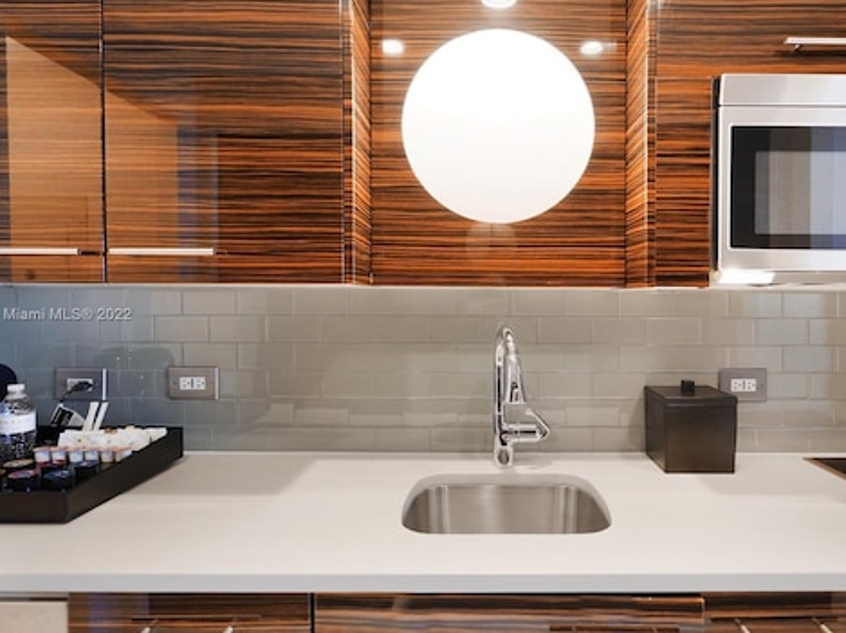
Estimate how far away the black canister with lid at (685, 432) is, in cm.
157.1
